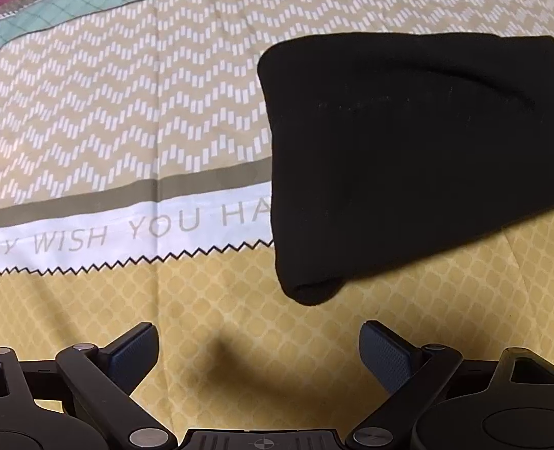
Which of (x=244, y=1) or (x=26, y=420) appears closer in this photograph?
(x=26, y=420)

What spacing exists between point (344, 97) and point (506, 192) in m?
0.115

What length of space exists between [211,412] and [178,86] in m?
0.269

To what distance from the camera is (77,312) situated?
0.216 m

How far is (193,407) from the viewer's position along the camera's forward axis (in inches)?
7.24

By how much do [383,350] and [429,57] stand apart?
0.663 ft

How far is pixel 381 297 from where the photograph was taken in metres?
0.203

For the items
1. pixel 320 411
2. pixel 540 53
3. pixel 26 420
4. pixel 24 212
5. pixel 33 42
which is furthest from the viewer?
pixel 33 42

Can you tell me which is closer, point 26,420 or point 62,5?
point 26,420

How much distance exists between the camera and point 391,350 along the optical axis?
0.118 meters

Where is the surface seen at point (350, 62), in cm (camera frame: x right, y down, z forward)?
(5.0, -10.9, 23.5)

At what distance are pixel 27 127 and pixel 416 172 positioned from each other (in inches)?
13.91

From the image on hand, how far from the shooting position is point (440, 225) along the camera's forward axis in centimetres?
19.0

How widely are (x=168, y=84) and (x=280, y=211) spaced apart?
202mm

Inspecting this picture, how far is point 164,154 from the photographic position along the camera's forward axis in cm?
28.0

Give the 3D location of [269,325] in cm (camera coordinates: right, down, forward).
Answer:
(-0.4, 5.5, 20.2)

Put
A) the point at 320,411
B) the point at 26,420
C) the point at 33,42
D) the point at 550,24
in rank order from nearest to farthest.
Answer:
the point at 26,420 → the point at 320,411 → the point at 550,24 → the point at 33,42

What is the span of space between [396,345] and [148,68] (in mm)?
335

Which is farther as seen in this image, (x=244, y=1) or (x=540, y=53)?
(x=244, y=1)

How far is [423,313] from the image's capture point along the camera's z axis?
19.7cm

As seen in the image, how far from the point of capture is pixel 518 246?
0.675 ft

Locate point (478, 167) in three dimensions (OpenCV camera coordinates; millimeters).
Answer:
(119, -34, 200)

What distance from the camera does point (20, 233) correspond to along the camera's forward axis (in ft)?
0.829
